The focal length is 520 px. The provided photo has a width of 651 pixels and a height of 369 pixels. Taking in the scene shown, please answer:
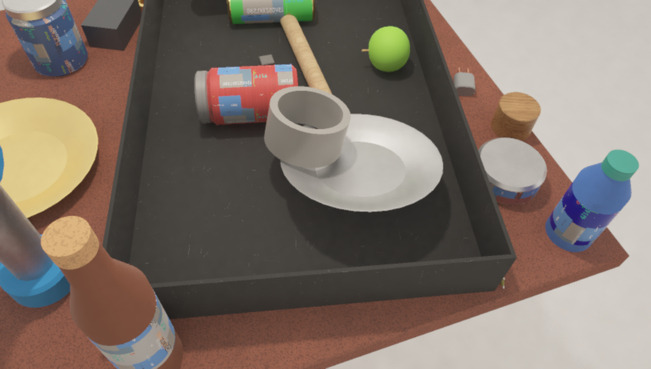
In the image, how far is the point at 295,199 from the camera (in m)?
0.63

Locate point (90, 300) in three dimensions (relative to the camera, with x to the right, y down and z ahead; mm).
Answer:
(-166, 82, 369)

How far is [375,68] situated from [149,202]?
377 mm

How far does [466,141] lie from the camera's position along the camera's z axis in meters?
0.61

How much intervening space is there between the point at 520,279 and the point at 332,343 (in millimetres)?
223

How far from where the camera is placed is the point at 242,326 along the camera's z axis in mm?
539

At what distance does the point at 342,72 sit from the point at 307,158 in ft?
0.77

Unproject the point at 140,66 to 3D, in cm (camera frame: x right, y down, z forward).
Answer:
(-24.1, -15.4, 68.2)

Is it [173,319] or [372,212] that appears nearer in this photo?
[173,319]

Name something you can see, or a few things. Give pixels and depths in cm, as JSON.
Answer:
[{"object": "plug", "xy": [464, 83], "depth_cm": 73.8}, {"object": "plate", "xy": [373, 167], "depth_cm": 61.5}, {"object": "block", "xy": [112, 24], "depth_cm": 76.3}]

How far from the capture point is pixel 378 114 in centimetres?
71.9

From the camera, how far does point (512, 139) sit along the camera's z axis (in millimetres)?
656

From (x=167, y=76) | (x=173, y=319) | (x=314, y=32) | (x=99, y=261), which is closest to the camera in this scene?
(x=99, y=261)

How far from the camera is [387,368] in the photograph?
136.6cm

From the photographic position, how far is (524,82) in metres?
2.04

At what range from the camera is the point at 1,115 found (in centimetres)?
68.1

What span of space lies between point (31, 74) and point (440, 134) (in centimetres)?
58.7

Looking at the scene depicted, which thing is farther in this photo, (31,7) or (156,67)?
(156,67)
